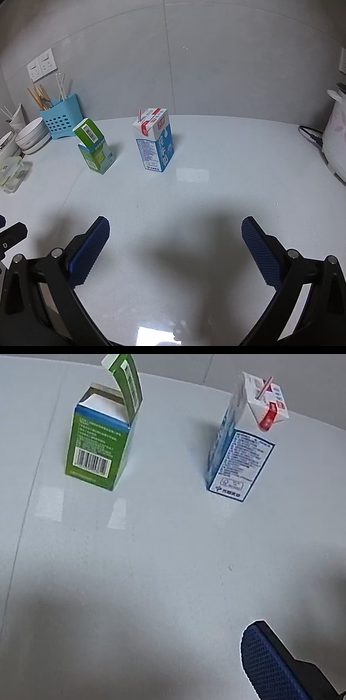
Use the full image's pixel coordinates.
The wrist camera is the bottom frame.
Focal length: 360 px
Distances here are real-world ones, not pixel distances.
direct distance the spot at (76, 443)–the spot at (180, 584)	14.2cm
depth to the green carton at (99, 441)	27.6cm
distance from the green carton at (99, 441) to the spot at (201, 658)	18.2cm
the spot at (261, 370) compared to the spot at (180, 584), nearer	The spot at (180, 584)
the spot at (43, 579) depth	24.3cm
